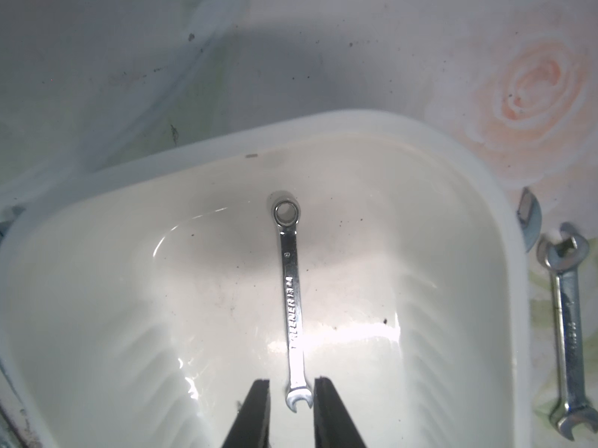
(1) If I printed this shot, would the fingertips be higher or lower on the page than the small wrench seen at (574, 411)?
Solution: higher
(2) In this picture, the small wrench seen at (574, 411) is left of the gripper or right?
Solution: right
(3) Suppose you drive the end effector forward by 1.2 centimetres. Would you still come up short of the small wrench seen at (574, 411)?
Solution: yes
